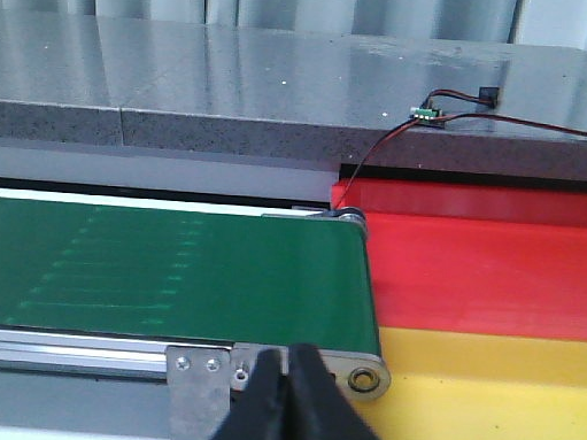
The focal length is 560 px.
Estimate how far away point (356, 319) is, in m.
0.312
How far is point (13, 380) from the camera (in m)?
0.355
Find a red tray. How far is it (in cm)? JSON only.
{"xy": [494, 261], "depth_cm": 51.1}
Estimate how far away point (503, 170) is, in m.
0.552
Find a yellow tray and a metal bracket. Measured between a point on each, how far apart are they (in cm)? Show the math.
Yellow tray: pixel (530, 431), depth ≈ 33.5 cm
Metal bracket: pixel (198, 373), depth ≈ 29.2 cm
Offset in the image plane ≈ 19.4 cm
Depth offset = 33.5 − 29.2 = 4.3 cm
Distance = √(offset in the image plane² + depth offset²) = √(19.4² + 4.3²) = 19.9 cm
